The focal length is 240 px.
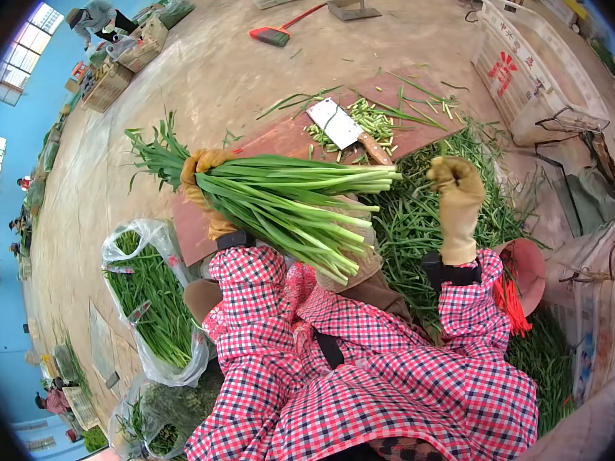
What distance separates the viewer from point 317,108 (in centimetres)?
59.4

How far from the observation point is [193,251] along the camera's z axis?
66.4 centimetres

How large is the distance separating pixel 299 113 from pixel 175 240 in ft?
1.960

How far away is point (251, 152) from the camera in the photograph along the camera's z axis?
0.628 metres

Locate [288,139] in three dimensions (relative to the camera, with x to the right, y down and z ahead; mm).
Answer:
(-54, -246, 606)

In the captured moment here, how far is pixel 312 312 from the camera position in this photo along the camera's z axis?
475 mm

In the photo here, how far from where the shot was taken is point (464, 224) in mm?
271

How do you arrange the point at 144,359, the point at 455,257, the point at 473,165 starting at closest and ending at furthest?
the point at 473,165, the point at 455,257, the point at 144,359

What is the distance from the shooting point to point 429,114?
0.520 metres

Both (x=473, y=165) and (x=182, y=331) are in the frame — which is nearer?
(x=473, y=165)

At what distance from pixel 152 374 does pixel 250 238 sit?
0.725 m

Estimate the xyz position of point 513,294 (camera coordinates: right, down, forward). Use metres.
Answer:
(0.781, 0.238, 0.614)

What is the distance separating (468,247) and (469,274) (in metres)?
0.046

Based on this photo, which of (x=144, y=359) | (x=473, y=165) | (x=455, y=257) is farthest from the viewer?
(x=144, y=359)

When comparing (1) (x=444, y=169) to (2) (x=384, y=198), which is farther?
(2) (x=384, y=198)

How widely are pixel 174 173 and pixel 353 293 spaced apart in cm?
38.6

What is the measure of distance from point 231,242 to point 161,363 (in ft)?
2.669

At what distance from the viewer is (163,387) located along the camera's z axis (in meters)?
0.654

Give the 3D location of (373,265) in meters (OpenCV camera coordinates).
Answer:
(0.128, 0.069, 0.444)

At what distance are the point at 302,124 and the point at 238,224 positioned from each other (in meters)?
0.398

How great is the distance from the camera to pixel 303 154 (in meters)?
0.584

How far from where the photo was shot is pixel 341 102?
0.587 m

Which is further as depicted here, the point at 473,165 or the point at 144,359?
the point at 144,359
